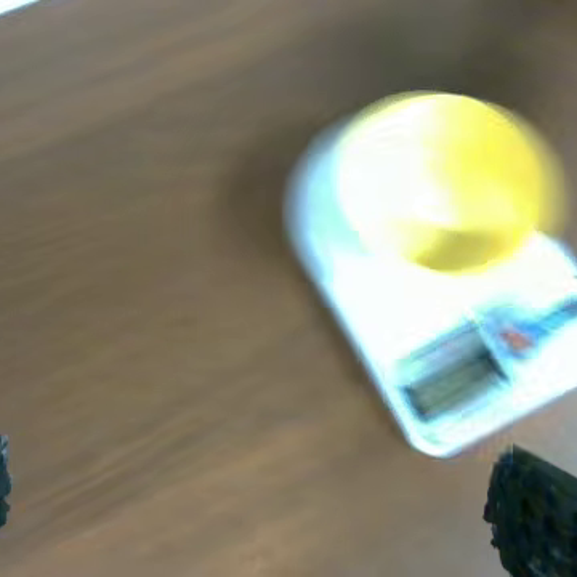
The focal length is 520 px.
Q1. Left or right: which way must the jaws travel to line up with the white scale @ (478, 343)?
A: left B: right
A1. B

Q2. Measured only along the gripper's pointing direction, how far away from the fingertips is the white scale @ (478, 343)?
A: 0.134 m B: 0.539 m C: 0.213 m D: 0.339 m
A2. C

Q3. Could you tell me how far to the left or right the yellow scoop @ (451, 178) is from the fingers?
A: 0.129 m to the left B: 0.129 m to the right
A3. B

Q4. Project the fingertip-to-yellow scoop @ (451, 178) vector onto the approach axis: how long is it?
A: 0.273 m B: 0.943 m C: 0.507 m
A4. A

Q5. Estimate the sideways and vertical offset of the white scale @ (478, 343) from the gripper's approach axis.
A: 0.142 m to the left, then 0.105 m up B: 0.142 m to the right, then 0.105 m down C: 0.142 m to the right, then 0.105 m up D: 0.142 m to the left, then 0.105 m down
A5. B

